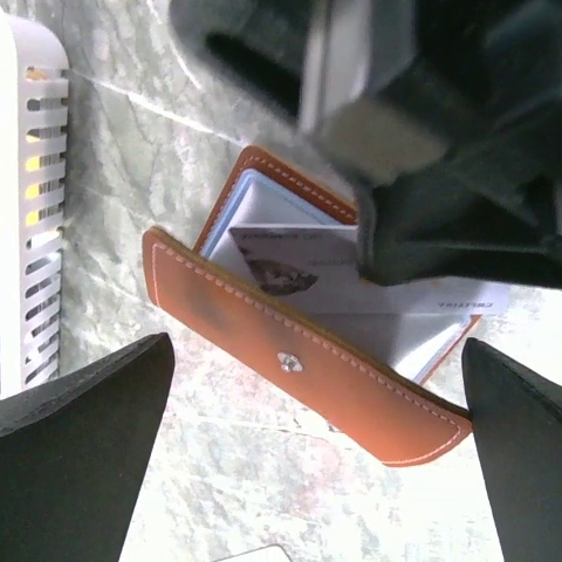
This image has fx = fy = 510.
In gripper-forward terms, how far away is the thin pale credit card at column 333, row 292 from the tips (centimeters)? 3.3 cm.
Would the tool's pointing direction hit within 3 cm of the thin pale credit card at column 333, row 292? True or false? True
